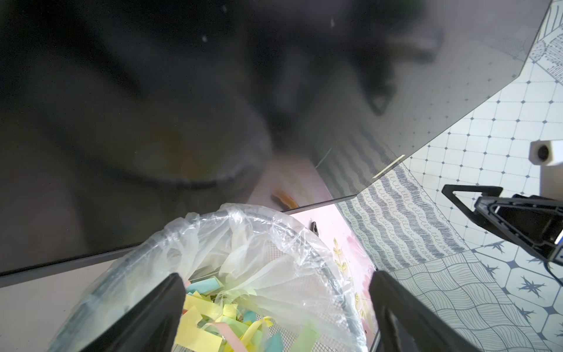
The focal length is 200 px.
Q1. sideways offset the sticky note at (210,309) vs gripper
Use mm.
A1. 89 mm to the left

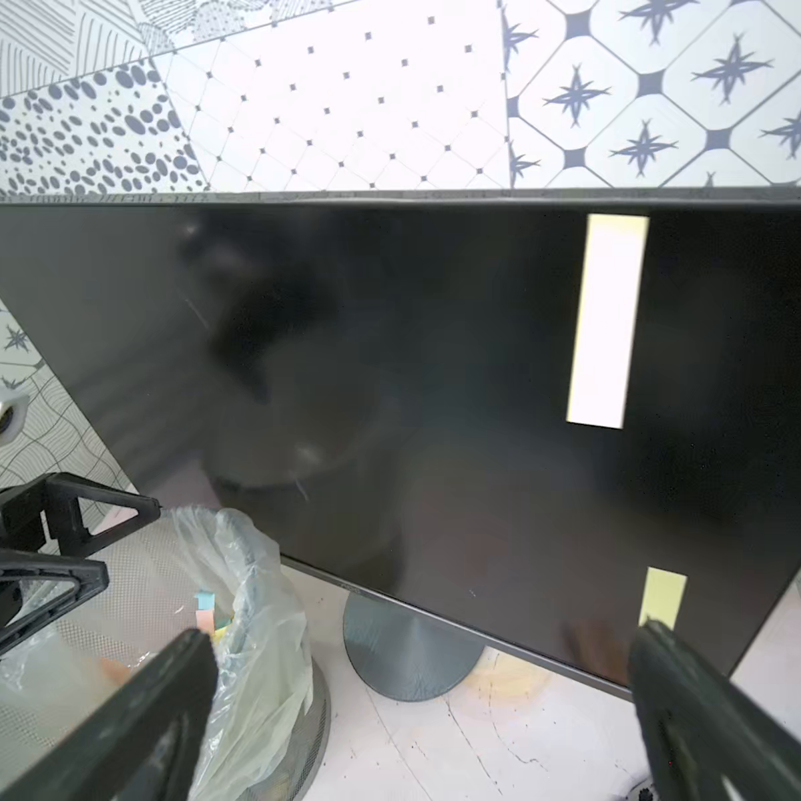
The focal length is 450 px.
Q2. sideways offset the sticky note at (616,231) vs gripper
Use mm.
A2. 71 mm to the right

